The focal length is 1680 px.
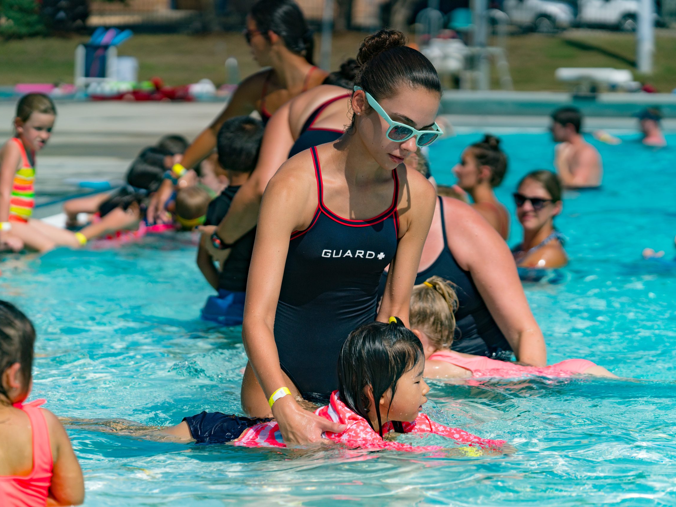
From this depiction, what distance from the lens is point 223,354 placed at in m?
9.79

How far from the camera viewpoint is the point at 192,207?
14325 millimetres

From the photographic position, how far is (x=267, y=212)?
17.8 feet

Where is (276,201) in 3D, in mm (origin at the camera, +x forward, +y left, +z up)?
(5412, 197, 169)

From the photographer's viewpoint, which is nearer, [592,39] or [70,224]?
[70,224]

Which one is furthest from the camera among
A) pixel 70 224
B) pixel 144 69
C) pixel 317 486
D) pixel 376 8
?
pixel 376 8

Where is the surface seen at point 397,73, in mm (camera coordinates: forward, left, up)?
(5287, -188, 566)

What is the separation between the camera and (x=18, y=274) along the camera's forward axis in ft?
44.1

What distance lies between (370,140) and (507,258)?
2.84m

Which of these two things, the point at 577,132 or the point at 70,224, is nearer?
the point at 70,224

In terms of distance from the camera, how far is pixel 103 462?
6263 mm

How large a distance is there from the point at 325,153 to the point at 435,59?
116 feet

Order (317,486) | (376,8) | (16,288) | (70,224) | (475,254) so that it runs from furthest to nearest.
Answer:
(376,8) > (70,224) > (16,288) > (475,254) > (317,486)

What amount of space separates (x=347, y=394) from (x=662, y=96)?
2810 cm

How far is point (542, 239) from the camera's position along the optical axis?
13.6 metres

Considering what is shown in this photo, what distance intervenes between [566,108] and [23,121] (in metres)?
10.0

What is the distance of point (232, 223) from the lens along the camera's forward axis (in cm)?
913

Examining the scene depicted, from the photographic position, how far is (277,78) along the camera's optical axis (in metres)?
10.5

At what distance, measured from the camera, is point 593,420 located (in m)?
7.34

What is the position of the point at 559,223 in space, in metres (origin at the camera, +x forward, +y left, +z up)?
(19.52, -2.57, 0.35)

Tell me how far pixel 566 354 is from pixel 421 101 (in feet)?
17.5

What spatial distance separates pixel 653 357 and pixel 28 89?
123 feet
